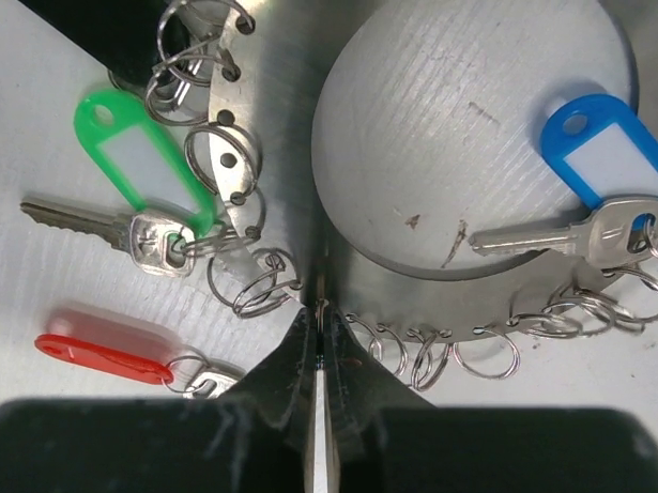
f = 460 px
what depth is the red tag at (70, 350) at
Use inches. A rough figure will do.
7 in
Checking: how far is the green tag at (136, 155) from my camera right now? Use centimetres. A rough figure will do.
13 cm
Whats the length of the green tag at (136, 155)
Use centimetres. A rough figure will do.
5 cm
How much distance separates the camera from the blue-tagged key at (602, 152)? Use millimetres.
123 mm
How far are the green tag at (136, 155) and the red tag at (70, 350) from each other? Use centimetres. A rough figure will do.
8 cm
